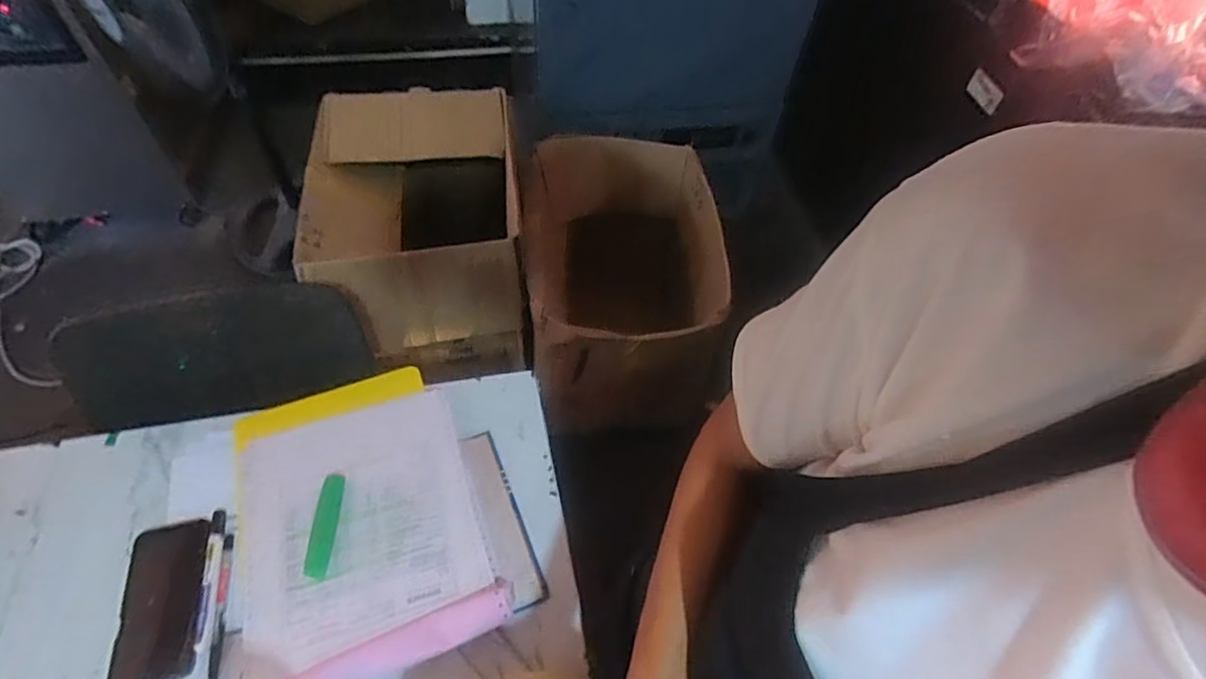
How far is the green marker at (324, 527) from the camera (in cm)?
65.6
